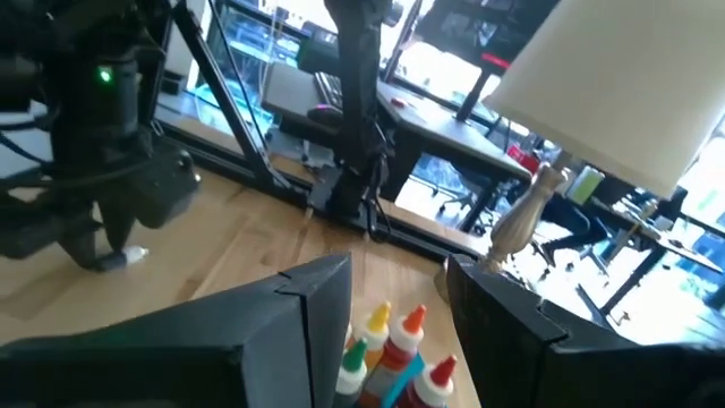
sideways move to the white cap seen at 406,340: Right: 20 millimeters.
gripper-frame up/down to the white cap seen at 406,340: Down: 164 millimeters.
distance camera to the white cap seen at 406,340: 314 millimeters.
